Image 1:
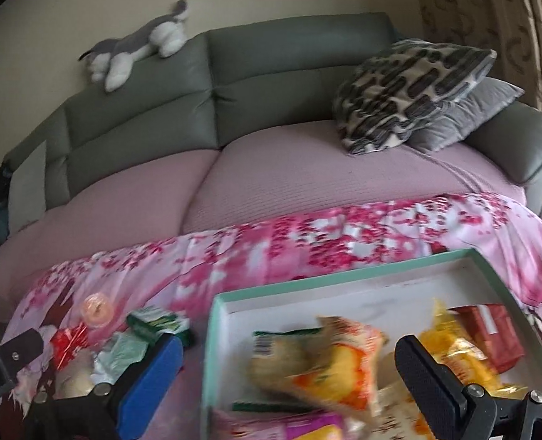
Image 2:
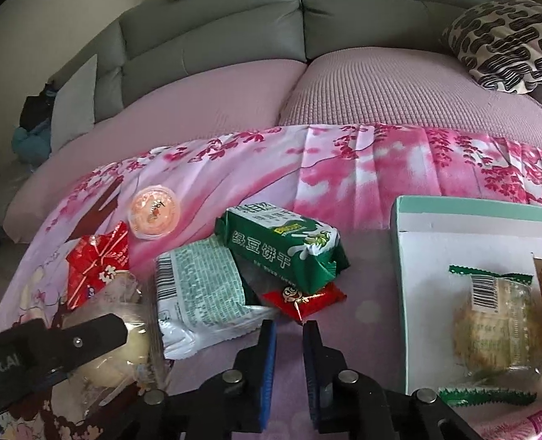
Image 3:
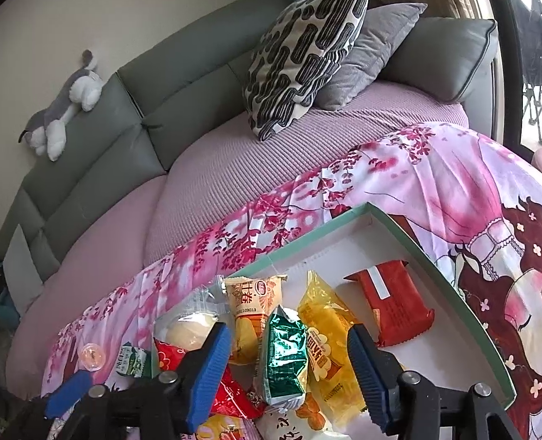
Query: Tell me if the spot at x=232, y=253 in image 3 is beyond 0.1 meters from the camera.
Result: Yes.
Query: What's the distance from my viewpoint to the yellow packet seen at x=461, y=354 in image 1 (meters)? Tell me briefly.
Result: Approximately 0.116 meters.
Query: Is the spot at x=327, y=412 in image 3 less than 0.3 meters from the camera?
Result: Yes.
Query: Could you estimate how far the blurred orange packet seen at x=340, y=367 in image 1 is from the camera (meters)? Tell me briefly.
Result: Approximately 0.130 meters.
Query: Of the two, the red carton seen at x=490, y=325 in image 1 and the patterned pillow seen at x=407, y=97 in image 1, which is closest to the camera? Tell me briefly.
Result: The red carton is closest.
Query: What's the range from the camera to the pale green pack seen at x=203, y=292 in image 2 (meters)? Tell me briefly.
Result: It's 0.130 meters away.
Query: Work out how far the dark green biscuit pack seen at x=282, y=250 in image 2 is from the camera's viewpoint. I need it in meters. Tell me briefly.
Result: About 0.127 meters.
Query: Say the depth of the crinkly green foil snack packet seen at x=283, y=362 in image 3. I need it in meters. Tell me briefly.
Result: Maybe 0.132 meters.
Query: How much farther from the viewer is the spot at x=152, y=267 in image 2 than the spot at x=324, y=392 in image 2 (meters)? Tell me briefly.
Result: Close to 0.125 meters.
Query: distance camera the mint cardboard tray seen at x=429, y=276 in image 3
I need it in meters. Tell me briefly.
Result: It's roughly 0.181 meters from the lens.
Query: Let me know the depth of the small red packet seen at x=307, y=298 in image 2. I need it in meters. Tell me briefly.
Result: 0.126 meters from the camera.
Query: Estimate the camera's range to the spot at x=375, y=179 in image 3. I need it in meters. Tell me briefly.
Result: I'd estimate 0.318 meters.
